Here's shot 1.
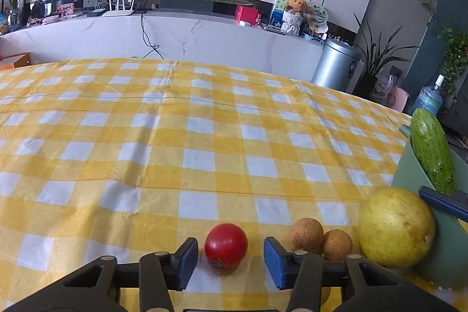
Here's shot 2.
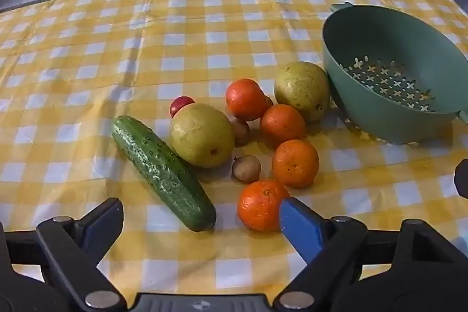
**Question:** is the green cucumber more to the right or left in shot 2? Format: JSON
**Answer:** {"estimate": "left"}

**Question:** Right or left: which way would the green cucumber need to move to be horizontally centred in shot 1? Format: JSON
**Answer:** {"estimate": "left"}

